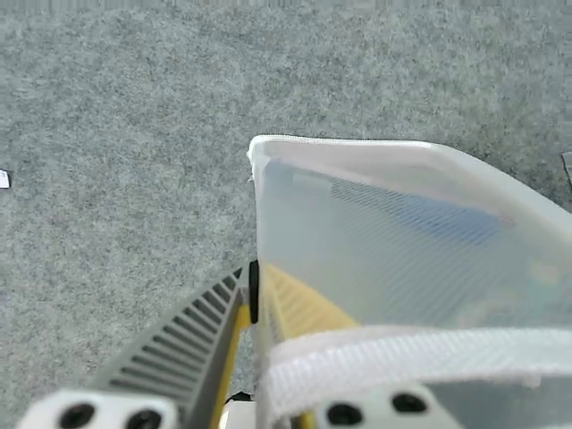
Work out how far point (104, 161) is from the camera's viewpoint.

0.270 m

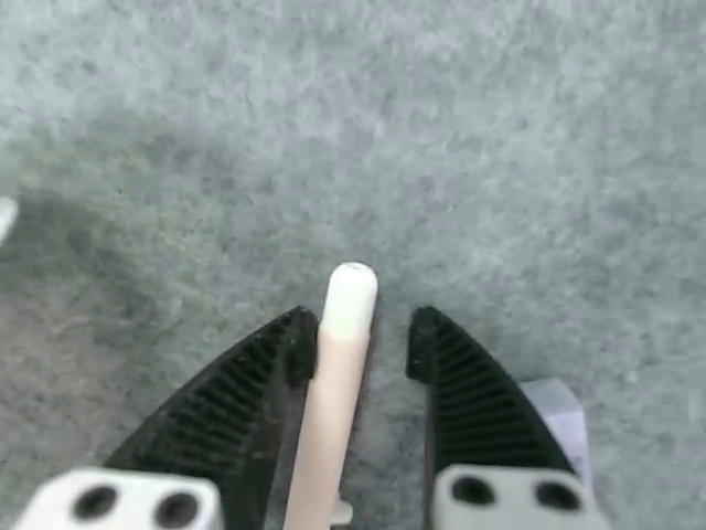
Work out how far point (132, 269) is from the camera's viewpoint.

0.117 m

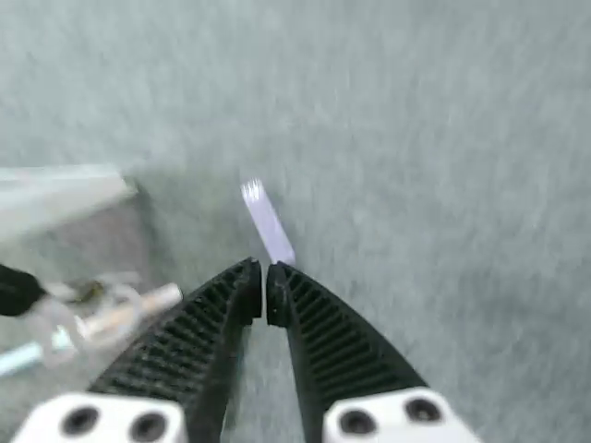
Work out how far point (318, 222) is from the camera's viewpoint.

0.291 m

